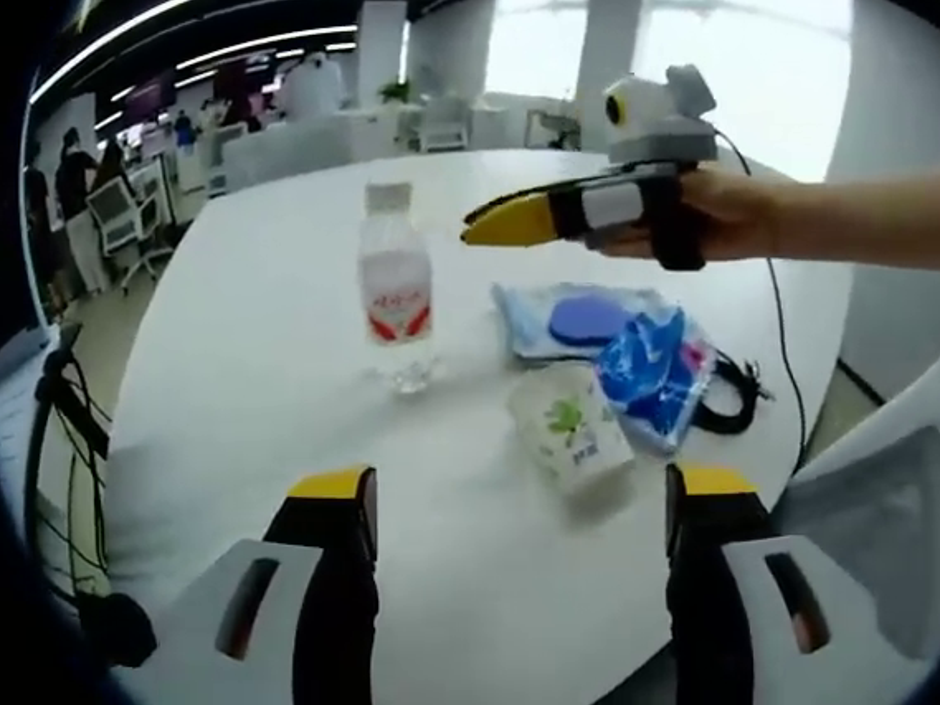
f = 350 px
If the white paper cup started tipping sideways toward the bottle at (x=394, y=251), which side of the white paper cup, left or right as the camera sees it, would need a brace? Left.
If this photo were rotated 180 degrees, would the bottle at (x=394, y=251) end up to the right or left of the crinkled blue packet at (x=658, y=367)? Right.
